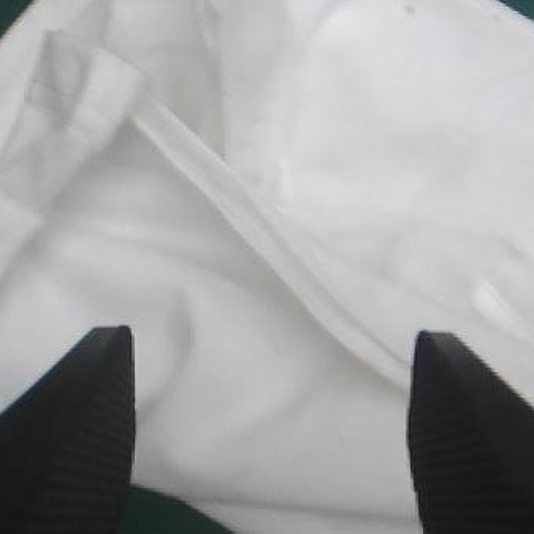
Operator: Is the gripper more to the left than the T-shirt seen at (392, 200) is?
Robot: Yes.
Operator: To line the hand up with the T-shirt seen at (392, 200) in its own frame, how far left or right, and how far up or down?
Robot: 4.0cm to the right, 2.3cm down.
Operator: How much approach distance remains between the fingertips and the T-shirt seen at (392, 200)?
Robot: Approximately 13.3cm.
